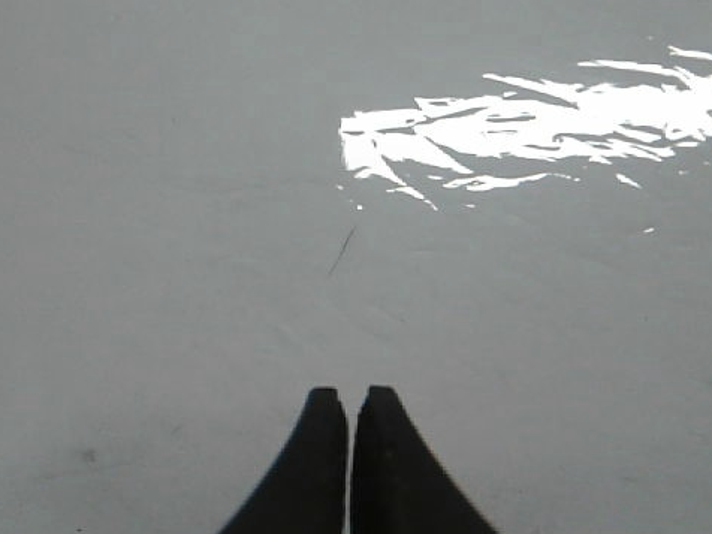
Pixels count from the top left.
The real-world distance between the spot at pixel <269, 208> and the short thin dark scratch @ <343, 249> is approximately 1.0 inches.
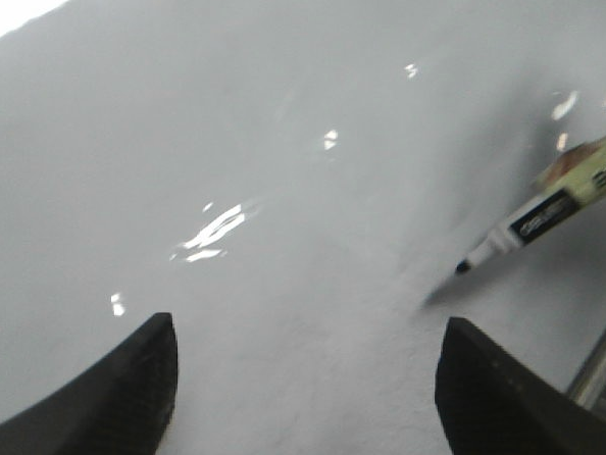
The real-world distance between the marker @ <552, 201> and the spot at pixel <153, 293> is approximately 6.6 inches.
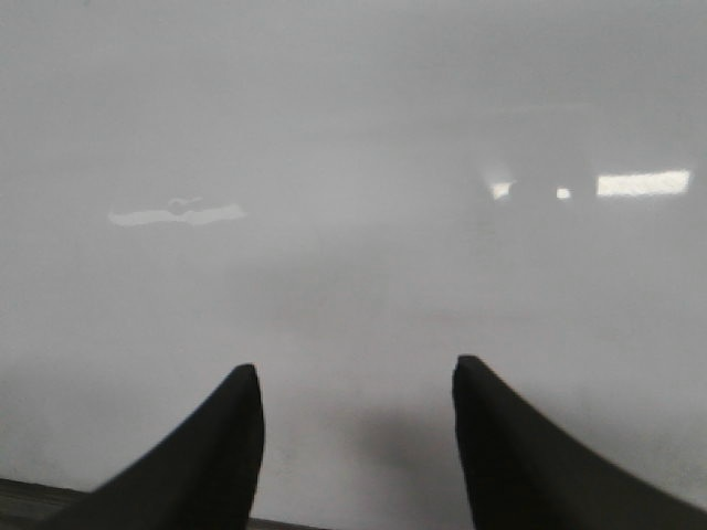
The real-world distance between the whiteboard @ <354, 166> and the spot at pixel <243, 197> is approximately 1.8 inches.
